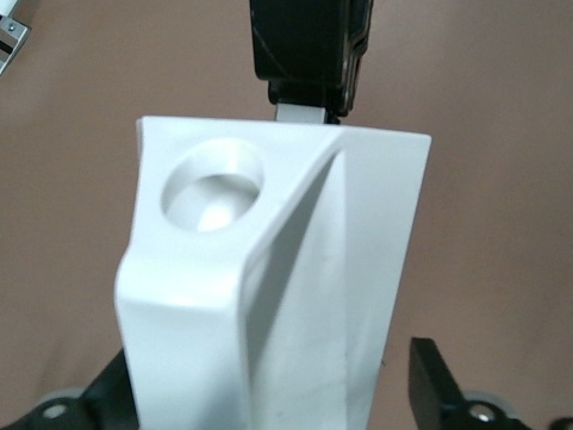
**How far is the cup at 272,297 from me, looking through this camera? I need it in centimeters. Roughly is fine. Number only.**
14

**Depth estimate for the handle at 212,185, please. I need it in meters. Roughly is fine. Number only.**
0.13

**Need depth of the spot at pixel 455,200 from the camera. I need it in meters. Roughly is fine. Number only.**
0.60

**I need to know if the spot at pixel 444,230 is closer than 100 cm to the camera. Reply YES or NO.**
YES

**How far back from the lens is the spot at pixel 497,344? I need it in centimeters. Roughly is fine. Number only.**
59

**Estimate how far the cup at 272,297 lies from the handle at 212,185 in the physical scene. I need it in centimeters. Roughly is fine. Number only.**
4

